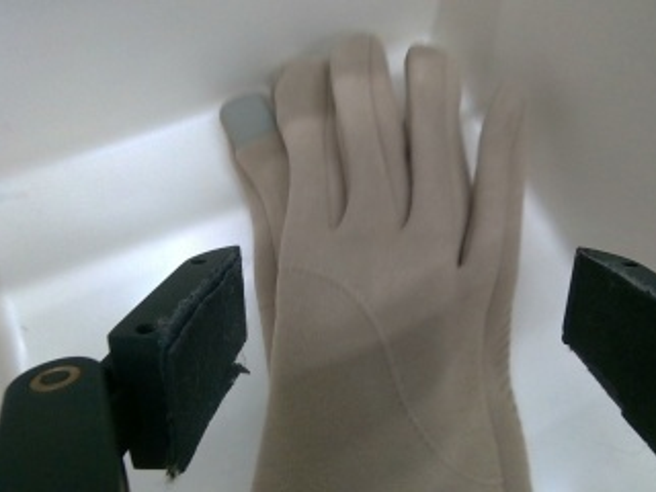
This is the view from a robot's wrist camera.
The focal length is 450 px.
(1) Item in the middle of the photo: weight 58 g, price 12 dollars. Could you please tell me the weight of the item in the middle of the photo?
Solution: 58 g
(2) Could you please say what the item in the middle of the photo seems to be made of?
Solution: It seems to be made of soft, smooth fabric.
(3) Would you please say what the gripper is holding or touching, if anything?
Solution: The gripper doesn't appear to be holding anything.
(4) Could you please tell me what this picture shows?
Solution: Beige gloves, with a grey patch on one fingertip, lie in a white container between the two dark jaws of an open gripper.
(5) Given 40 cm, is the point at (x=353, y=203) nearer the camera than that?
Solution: yes
